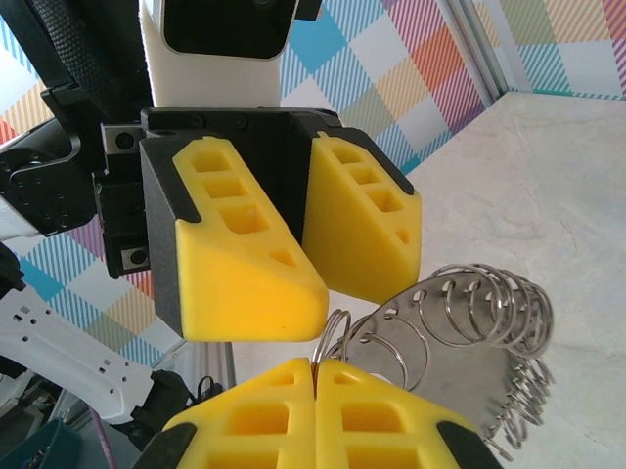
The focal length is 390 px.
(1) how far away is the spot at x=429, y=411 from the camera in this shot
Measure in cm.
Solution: 6.6cm
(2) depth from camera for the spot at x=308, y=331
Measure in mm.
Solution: 87mm
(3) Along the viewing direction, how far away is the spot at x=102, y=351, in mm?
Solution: 447mm
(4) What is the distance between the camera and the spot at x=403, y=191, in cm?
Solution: 12.5cm
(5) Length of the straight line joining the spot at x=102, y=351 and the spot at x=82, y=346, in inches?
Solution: 0.9in
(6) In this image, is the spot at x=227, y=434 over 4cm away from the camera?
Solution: Yep
